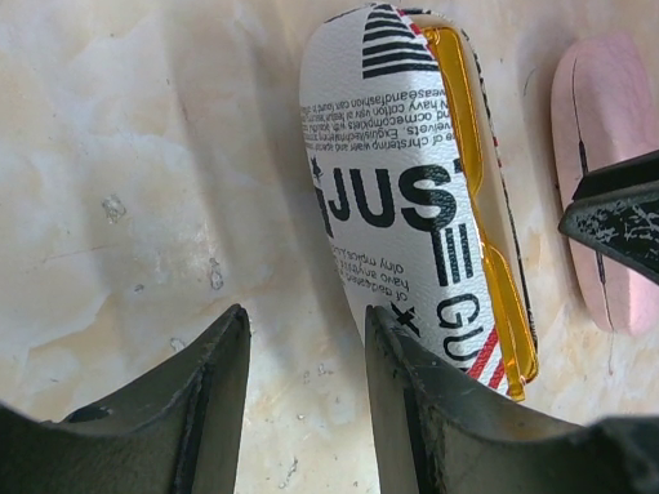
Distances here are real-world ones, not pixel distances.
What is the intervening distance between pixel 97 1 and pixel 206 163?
0.05m

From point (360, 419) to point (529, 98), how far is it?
0.17 meters

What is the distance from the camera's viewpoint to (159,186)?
151 millimetres

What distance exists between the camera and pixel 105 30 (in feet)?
0.46

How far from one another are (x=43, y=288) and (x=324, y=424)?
11.3 centimetres

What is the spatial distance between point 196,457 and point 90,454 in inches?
1.38

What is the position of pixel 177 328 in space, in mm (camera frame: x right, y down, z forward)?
(-48, 26, 157)

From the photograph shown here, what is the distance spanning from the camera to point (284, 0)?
0.17m

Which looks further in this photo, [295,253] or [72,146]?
[295,253]

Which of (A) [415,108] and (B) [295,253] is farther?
(B) [295,253]

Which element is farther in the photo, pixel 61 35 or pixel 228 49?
pixel 228 49

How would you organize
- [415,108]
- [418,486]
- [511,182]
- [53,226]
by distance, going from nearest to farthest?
[418,486], [415,108], [53,226], [511,182]

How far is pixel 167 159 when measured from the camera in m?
0.15

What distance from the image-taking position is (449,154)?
117mm

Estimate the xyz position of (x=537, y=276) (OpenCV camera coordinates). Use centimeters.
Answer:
(10.8, 1.6, 26.8)

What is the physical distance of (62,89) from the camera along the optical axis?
134mm

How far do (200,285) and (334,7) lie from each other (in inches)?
4.37

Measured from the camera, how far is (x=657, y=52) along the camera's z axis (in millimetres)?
326

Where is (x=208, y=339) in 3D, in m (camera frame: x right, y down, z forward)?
(-0.028, 0.021, 0.113)

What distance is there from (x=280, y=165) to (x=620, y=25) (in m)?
0.24

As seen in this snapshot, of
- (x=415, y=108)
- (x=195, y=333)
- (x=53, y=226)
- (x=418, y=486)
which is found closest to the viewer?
(x=418, y=486)

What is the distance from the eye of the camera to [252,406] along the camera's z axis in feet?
0.57

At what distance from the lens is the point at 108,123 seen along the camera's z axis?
0.14 metres
